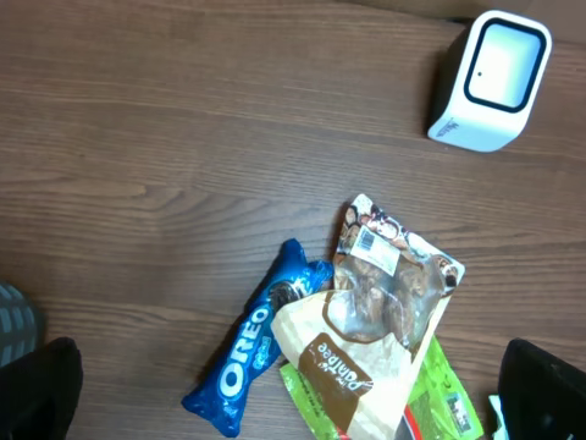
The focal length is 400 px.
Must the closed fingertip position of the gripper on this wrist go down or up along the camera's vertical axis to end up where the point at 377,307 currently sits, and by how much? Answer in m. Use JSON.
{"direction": "down", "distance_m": 0.053}

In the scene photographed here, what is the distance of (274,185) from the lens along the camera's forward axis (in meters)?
0.439

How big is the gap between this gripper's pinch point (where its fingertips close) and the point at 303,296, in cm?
29.7

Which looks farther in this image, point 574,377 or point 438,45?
point 438,45

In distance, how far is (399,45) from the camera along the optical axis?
19.09 inches

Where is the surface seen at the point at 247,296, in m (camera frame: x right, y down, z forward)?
(-0.048, 0.081, 0.418)

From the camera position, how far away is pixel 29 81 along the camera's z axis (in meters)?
0.416

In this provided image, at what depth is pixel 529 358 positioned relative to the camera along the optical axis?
0.080m

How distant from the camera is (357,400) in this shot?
1.194ft

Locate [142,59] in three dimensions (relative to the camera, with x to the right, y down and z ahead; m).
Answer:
(-0.168, -0.179, 0.437)

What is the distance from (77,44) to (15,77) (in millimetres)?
74

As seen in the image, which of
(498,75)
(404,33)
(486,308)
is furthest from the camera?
(404,33)

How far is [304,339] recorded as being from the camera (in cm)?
37.7

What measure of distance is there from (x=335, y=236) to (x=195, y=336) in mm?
182

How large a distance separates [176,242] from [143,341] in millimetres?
105

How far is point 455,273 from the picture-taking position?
0.439 metres

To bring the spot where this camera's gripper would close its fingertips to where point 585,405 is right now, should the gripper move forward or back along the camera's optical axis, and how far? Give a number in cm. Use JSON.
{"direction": "back", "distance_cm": 2.9}

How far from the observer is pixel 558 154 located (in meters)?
0.496

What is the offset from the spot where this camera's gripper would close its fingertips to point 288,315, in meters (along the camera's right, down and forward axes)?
(-0.001, 0.057, 0.280)

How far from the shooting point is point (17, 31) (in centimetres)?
42.2

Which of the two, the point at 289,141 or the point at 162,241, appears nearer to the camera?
the point at 162,241

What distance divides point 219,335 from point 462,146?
35.1 cm

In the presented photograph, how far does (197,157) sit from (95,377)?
246 millimetres

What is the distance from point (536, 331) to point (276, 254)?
12.39 inches

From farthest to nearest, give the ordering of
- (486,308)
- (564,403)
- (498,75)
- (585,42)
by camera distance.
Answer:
(585,42)
(486,308)
(498,75)
(564,403)

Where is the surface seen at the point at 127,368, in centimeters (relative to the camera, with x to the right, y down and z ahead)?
(-16.6, 14.9, 39.1)
